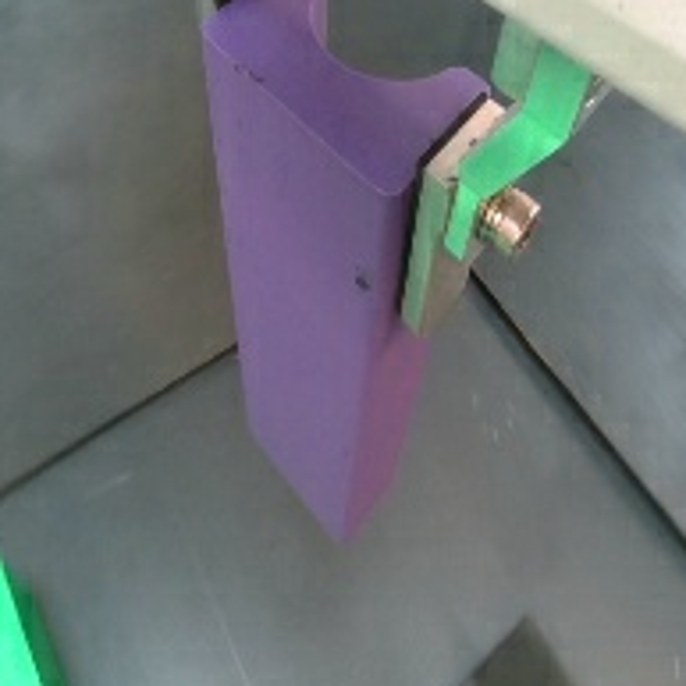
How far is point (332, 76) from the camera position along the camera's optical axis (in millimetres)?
117

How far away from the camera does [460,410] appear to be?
0.38m

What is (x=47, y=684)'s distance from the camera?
25.3cm

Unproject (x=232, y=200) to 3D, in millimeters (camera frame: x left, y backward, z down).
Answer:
(30, -150, -29)

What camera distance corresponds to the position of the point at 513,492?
0.36 meters

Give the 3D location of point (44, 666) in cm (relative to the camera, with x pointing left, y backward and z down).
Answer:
(14.4, -26.2, 11.7)

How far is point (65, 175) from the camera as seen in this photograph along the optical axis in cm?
31.1

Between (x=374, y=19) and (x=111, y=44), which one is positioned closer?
(x=111, y=44)

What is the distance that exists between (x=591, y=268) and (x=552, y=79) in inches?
12.67

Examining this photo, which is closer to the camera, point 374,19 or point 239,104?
point 239,104

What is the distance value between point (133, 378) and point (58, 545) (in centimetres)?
8.4

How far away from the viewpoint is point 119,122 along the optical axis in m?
0.32

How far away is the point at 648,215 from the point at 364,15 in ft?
0.71

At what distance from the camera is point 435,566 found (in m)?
0.33

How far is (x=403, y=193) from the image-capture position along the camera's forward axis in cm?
10.8

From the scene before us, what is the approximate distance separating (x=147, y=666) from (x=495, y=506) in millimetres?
215

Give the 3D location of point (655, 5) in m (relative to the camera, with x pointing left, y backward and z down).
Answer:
(-0.035, -0.063, -0.028)

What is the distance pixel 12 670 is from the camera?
24.1 cm

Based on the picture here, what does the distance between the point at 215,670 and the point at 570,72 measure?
11.22 inches

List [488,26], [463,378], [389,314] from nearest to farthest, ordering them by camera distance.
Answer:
[389,314], [463,378], [488,26]

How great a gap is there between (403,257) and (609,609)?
11.21 inches

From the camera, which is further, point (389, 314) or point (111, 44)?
point (111, 44)

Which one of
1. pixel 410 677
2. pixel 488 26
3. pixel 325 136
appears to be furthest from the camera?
pixel 488 26
